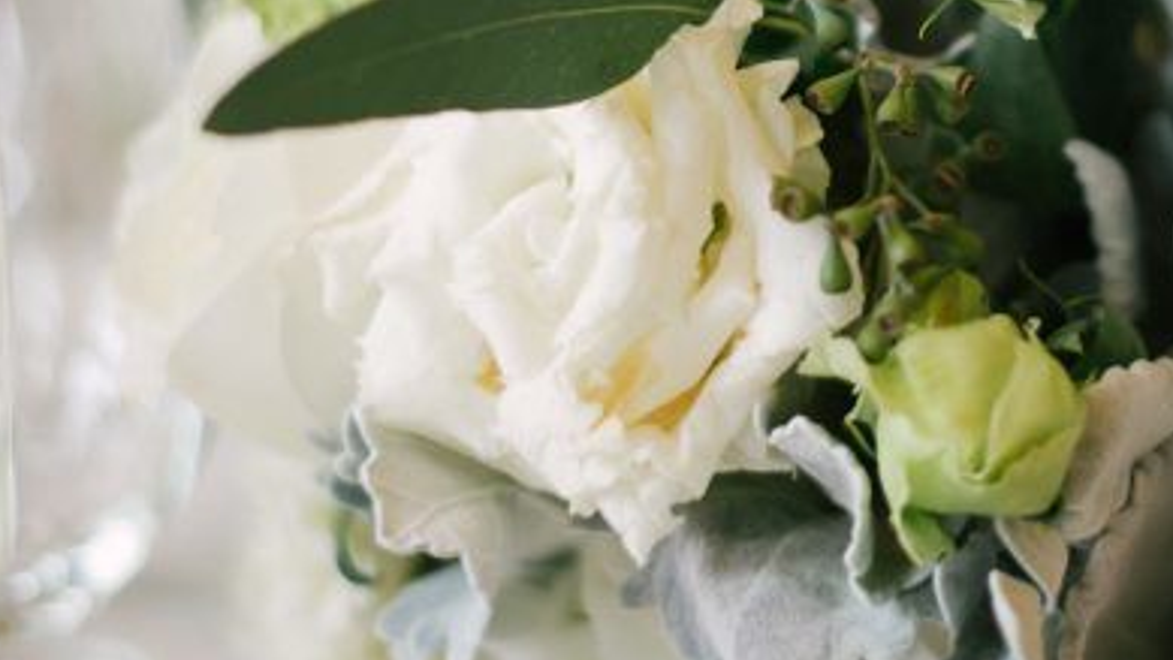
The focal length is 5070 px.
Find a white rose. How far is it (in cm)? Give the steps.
Location: (592, 281)
Opposite edges: (363, 405), (812, 164)
Span in the image = √((812 − 363)² + (405 − 164)²) = 510 px
Actual span ≈ 7.4 cm
Depth = focal length × actual span ÷ span in the image = 5070 × 7.4 ÷ 510 = 73.6 cm
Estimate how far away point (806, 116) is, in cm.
74.8
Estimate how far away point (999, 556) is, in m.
0.74
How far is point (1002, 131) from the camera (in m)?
0.79
